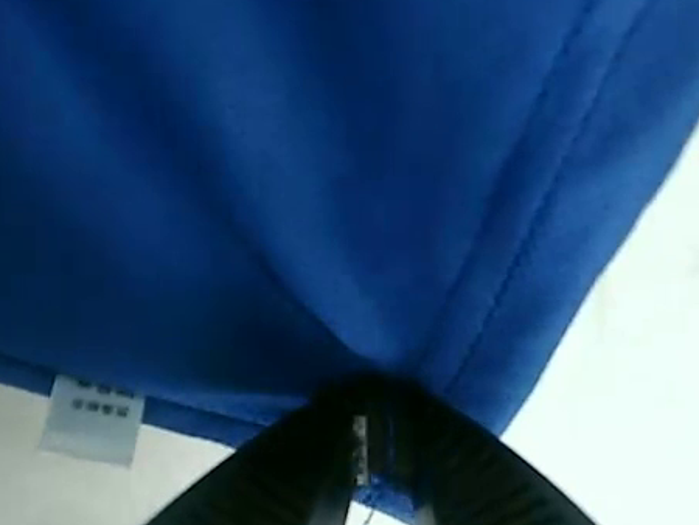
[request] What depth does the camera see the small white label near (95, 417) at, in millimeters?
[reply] Roughly 131 mm.
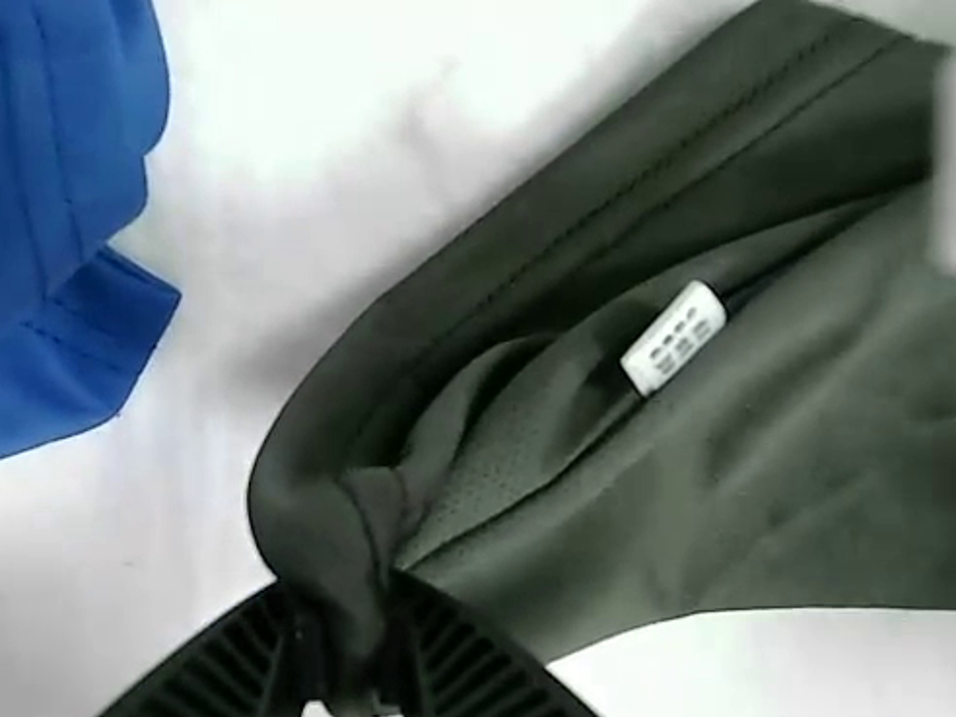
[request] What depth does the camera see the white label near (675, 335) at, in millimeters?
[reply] Roughly 149 mm.
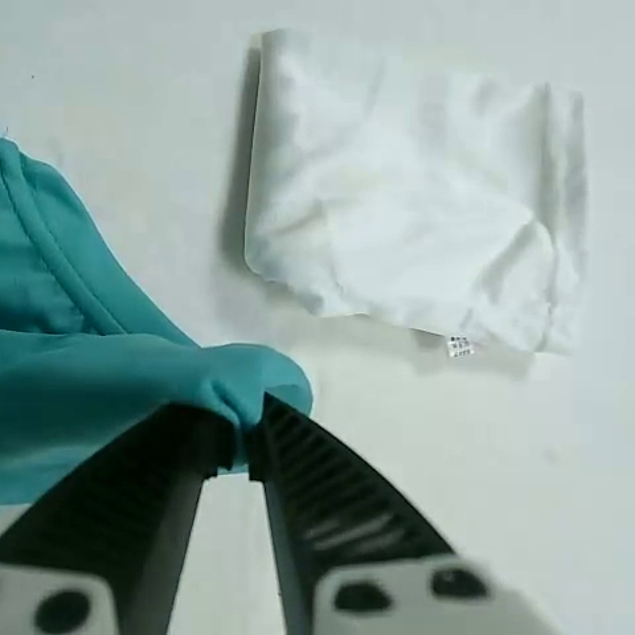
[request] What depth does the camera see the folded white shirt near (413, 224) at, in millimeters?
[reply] Roughly 252 mm.
